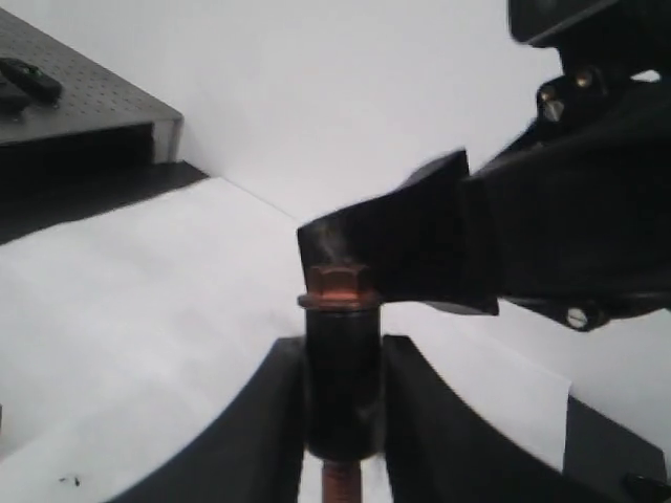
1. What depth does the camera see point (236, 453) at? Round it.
7 centimetres or so.
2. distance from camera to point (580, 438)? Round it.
The depth is 59 centimetres.
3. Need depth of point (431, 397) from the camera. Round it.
It's 9 centimetres away.
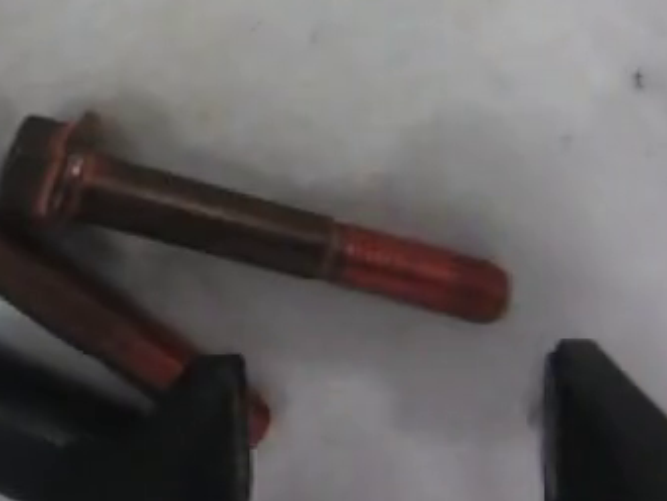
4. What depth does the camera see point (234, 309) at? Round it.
15 centimetres or so.
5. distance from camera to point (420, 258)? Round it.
The depth is 14 centimetres.
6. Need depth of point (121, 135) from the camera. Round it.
It's 14 centimetres away.
